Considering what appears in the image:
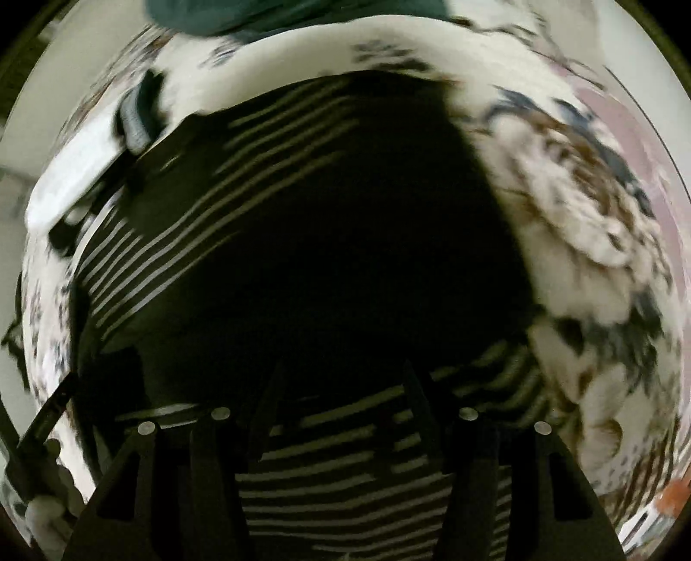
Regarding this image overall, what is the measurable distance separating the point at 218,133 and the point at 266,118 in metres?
0.058

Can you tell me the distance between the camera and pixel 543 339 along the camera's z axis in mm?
152

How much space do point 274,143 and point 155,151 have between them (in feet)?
0.584

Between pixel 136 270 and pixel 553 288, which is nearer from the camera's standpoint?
pixel 553 288

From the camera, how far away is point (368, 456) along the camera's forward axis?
0.164 meters

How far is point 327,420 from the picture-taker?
0.574 feet

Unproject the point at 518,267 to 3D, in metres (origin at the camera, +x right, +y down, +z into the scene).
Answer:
(0.124, -0.018, 0.163)

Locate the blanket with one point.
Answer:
[582, 215]

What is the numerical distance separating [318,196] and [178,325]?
0.587ft

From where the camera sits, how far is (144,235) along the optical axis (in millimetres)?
244

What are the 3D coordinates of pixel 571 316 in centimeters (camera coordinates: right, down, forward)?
(17.1, 1.8, 14.8)

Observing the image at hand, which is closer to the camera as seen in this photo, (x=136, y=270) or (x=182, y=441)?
(x=182, y=441)

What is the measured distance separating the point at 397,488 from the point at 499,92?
360mm

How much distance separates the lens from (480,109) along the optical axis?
0.177 metres

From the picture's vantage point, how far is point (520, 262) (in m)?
0.163

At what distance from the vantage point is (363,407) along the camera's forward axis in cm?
17.1

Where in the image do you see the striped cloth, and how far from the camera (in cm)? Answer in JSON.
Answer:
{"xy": [328, 470], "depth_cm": 16.8}

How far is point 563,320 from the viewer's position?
14.9 centimetres
